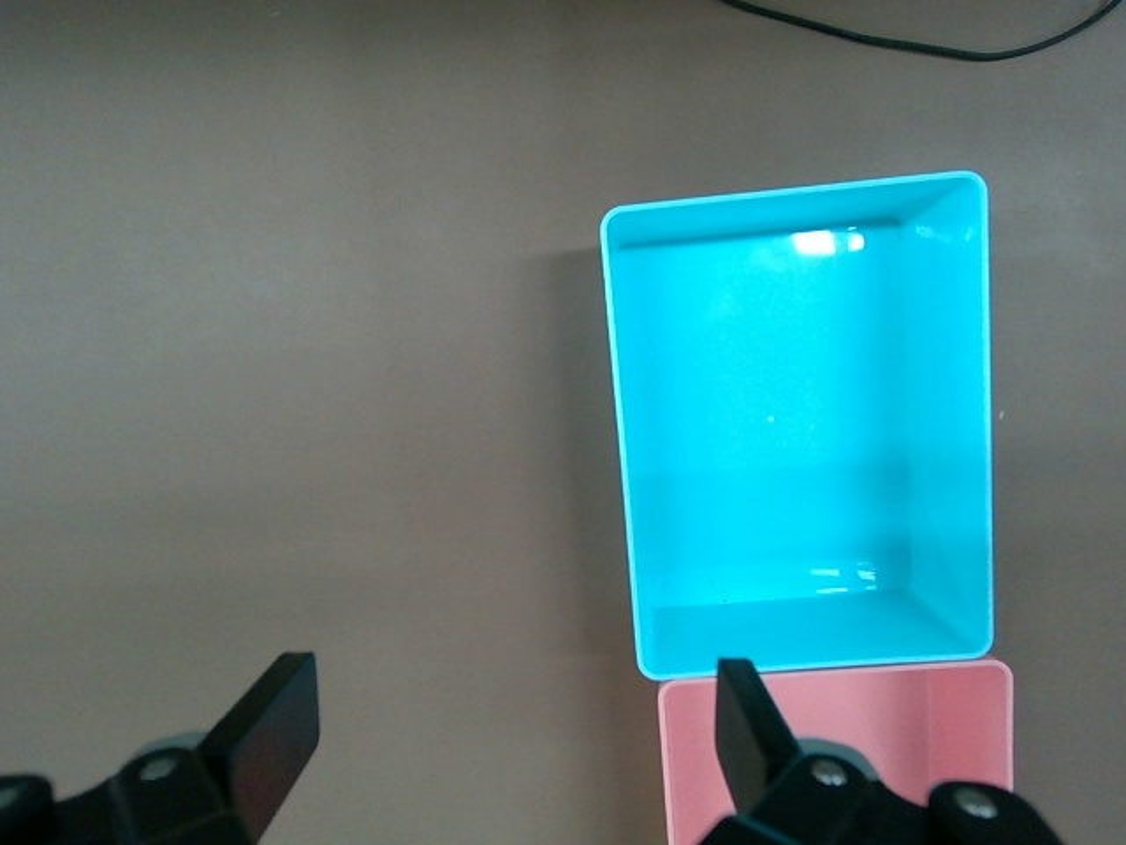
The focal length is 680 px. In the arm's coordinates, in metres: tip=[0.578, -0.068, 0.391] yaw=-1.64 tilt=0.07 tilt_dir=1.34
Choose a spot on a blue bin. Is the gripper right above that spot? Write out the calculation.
Blue bin: pixel (799, 333)
Where the gripper would land: (581, 447)
Error right in the image: about 0.173 m
Error up in the image: about 0.090 m
Image right, in the arm's axes = (cos(yaw), sin(yaw)) = (cos(-1.64), sin(-1.64)) = (-0.069, -0.998)
Image up, in the arm's axes = (-sin(yaw), cos(yaw)) = (0.998, -0.069)
Move = error right * image right + error up * image up = 0.173 * (-0.069, -0.998) + 0.090 * (0.998, -0.069) = (0.078, -0.179) m
Goal = tip + move = (0.578, -0.068) + (0.078, -0.179) = (0.656, -0.247) m
Length of the move = sqrt(0.078^2 + (-0.179)^2) = 0.195 m
Lined up (within 0.02 m)? 0.195 >= 0.02, so no
